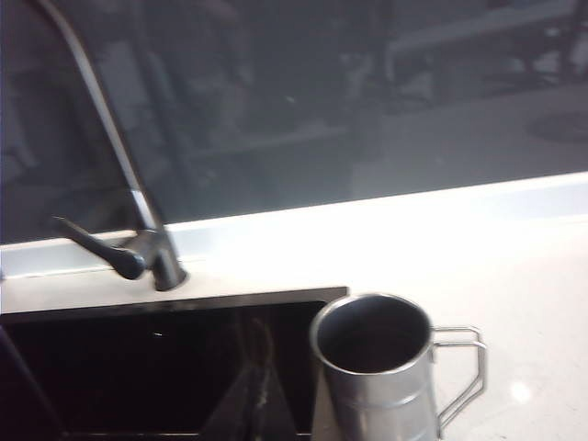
The scene depth at the sink at pixel (139,368) is 53.5 cm.
The distance separating the sink at pixel (139,368) and pixel (149,100) is roughly 34.4 cm.
The real-world distance between pixel (436,112) and pixel (446,209) is approximately 12.4 cm.
